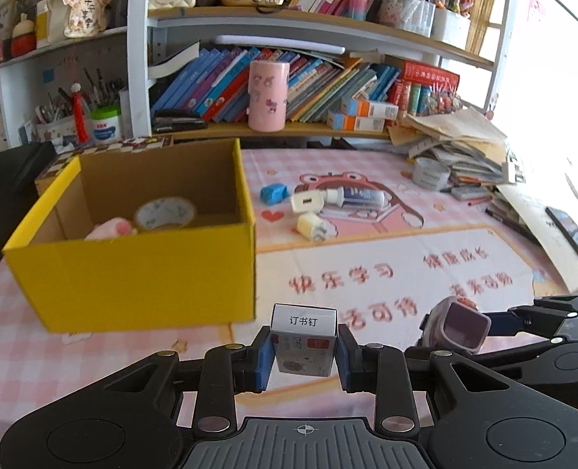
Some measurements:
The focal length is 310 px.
> Say whether the yellow box at x=138, y=277 is located less than 20 inches from the camera that shot this. Answer yes or no.
yes
> Less than 3.8 inches between the lens and pixel x=400, y=396? Answer yes or no.
yes
> How do the worktop at x=390, y=261 and the staple box at x=304, y=345 compare, which is closer to the camera?
the staple box
> Next: depth of pixel x=303, y=399 minus depth of pixel x=566, y=367. (in inches)
6.2 inches
